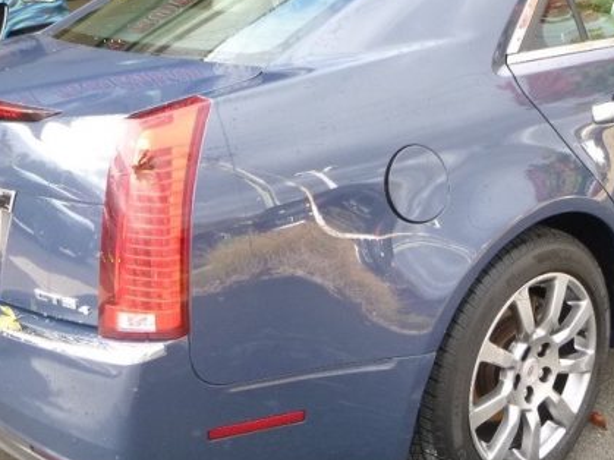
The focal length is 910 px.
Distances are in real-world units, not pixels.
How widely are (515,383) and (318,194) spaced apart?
892 millimetres

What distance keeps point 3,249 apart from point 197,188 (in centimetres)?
57

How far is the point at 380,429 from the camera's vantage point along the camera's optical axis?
7.21 feet

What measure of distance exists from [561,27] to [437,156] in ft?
2.28

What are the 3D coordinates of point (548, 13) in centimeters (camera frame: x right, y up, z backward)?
(68, 61, -249)

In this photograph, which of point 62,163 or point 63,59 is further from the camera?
point 63,59

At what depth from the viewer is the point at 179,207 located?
1875 millimetres

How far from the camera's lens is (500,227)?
221cm

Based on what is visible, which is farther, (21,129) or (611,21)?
(611,21)

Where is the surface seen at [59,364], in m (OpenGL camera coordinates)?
(-0.52, -0.28, -2.00)

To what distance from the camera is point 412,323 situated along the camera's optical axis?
2114 mm

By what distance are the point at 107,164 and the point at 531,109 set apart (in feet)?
3.60

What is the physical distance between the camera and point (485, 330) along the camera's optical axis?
2.28 m

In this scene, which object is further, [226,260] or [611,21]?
[611,21]

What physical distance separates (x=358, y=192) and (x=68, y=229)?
62 cm

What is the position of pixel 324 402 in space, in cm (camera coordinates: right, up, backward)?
(4, -39, -211)

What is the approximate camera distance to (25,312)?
2.13 m

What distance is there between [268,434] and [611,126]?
1.29 meters

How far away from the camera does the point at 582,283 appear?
2.57 meters

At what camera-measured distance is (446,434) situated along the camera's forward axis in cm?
228

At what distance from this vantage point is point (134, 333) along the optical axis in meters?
1.91
